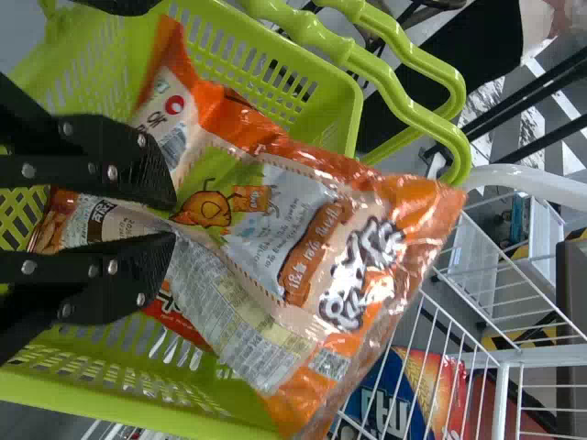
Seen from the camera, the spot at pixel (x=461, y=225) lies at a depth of 7.0 ft.
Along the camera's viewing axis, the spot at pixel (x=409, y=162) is 7.3 ft out.
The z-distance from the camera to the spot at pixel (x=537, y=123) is 12.6 ft.
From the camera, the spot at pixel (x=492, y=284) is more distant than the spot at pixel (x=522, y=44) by 2.9 ft.
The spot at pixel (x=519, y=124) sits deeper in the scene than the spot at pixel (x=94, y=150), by 11.2 ft.
